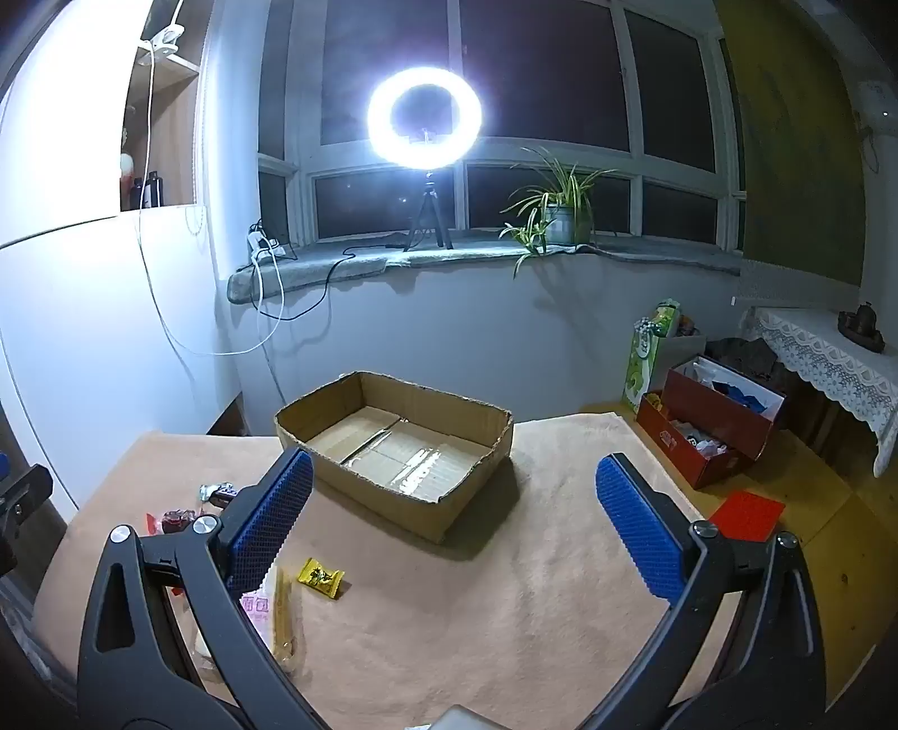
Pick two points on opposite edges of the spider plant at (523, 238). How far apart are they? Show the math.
Physical size ≈ 8.4 cm
Endpoints: (513, 226), (538, 256)
Apparent size = √((538 − 513)² + (256 − 226)²) = 39 px
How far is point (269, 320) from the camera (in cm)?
78.3
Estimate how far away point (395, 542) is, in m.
0.298
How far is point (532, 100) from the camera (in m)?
1.255
